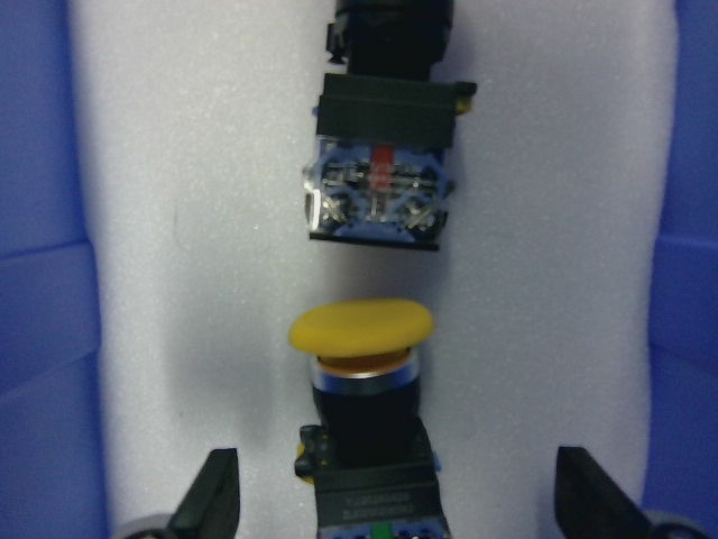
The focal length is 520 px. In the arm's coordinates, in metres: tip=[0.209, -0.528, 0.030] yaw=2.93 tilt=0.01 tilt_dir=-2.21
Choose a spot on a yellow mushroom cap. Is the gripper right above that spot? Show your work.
Yellow mushroom cap: pixel (352, 328)
Spot straight below the gripper: (402, 458)
Error right in the image: about -0.013 m
Error up in the image: about 0.046 m
Image right, in the arm's axes = (cos(yaw), sin(yaw)) = (cos(2.93), sin(2.93)) = (-0.978, 0.210)
Image up, in the arm's axes = (-sin(yaw), cos(yaw)) = (-0.210, -0.978)
Move = error right * image right + error up * image up = -0.013 * (-0.978, 0.210) + 0.046 * (-0.210, -0.978) = (0.003, -0.048) m
Target = tip + move = (0.209, -0.528) + (0.003, -0.048) = (0.212, -0.576) m
Distance to move = sqrt(0.003^2 + (-0.048)^2) = 0.048 m
Lined up (within 0.02 m)? 0.048 >= 0.02, so no
